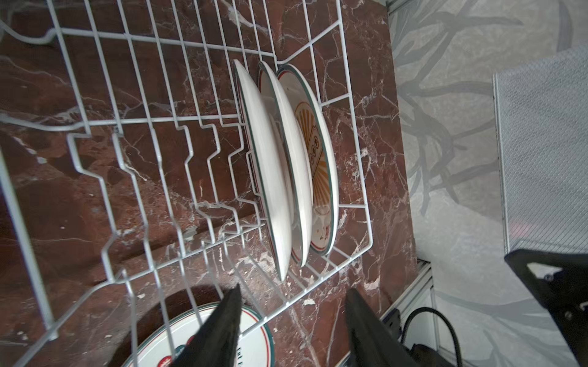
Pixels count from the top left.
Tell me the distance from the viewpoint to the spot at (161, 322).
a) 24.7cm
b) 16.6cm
a
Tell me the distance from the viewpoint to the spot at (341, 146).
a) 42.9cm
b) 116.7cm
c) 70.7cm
a
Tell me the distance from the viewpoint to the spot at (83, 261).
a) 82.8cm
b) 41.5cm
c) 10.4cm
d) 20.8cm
d
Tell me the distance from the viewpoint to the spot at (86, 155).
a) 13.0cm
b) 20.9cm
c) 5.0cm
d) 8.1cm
b
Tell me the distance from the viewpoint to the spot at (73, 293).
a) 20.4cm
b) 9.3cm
a
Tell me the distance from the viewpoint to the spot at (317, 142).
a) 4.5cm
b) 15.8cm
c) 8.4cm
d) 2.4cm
b
